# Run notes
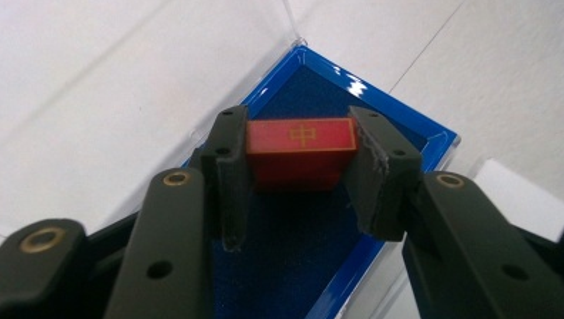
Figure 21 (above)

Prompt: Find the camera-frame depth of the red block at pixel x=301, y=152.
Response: 97 mm.

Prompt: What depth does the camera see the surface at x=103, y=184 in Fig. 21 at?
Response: 146 mm.

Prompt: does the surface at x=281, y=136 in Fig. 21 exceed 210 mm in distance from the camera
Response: No.

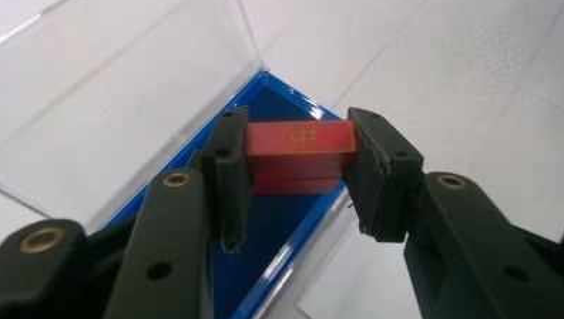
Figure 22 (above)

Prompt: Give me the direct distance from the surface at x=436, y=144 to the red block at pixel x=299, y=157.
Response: 134 mm.

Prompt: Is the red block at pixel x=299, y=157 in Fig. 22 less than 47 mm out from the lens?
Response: No.

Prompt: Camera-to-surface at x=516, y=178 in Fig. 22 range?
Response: 190 mm.

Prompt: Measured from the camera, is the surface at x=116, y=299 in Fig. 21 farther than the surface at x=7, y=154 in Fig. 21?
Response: No.

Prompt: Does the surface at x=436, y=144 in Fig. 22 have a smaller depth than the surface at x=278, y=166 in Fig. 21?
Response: No.

